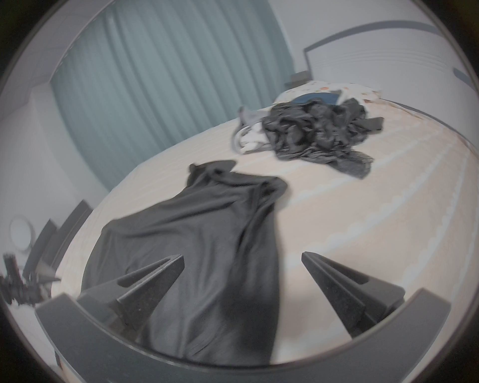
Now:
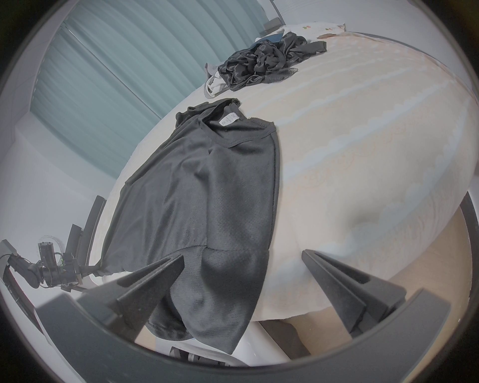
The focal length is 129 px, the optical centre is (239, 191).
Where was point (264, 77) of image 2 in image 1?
[334, 160]
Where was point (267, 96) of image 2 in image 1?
[353, 207]
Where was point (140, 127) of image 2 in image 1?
[145, 148]
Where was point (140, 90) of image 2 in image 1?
[155, 110]
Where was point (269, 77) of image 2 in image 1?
[343, 163]
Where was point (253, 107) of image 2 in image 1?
[339, 228]
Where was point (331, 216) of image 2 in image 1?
out of view
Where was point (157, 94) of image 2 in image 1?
[172, 120]
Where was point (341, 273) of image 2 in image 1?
on the gripper
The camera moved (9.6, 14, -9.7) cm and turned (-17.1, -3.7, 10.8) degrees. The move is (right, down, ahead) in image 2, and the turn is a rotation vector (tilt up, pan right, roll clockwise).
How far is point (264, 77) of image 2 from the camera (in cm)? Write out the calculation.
Same point in image 1: (334, 160)
Lens distortion: too large to triangulate
Depth: about 24.7 cm
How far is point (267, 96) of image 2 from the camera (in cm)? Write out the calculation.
Same point in image 1: (353, 207)
Lens distortion: too large to triangulate
Depth: about 21.3 cm
